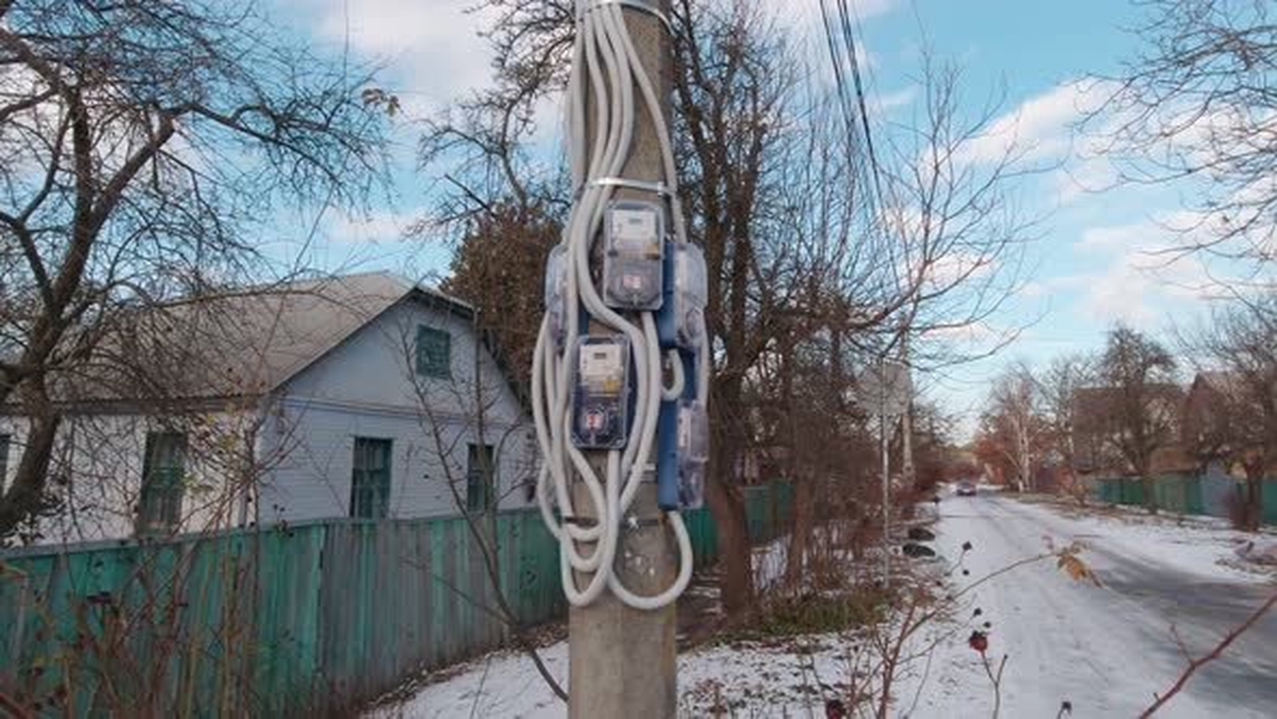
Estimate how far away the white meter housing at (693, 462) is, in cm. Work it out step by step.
Edge pixels: (691, 401), (691, 509)
True size ≈ 20.3 cm
Apparent size = 509 − 401 = 108 px
Focal length ≈ 780 px
Distance from the camera = focal length × true size / apparent size = 780 × 20.3 / 108 = 146.6 cm
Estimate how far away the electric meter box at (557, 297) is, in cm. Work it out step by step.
Edge pixels: (556, 245), (556, 351)
True size ≈ 21.1 cm
Apparent size = 351 − 245 = 106 px
Distance from the camera = focal length × true size / apparent size = 780 × 21.1 / 106 = 155.3 cm
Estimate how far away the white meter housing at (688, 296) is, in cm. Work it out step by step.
Edge pixels: (690, 242), (690, 349)
True size ≈ 21.0 cm
Apparent size = 349 − 242 = 107 px
Distance from the camera = focal length × true size / apparent size = 780 × 21.0 / 107 = 153.1 cm
